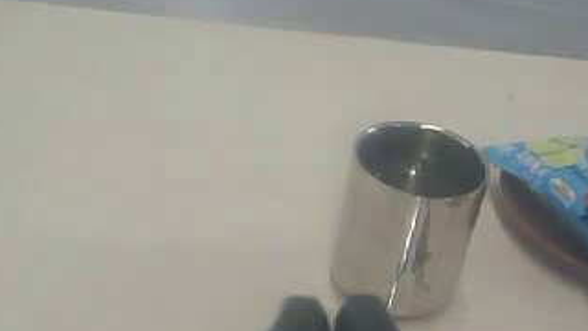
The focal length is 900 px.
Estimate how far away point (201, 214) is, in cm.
51.7
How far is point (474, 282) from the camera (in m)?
0.500
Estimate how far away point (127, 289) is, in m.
0.456
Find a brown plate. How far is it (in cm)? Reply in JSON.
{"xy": [528, 219], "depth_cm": 53.2}
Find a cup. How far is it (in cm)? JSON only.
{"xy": [429, 201], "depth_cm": 41.8}
